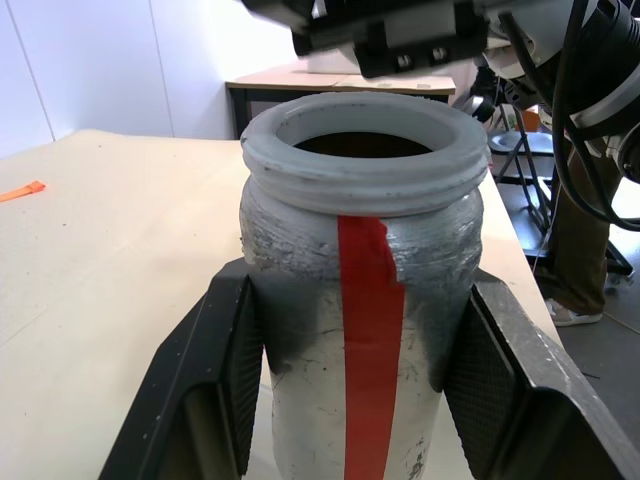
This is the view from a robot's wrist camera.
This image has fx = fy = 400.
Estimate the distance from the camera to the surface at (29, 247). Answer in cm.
around 40.5 cm

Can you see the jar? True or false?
true

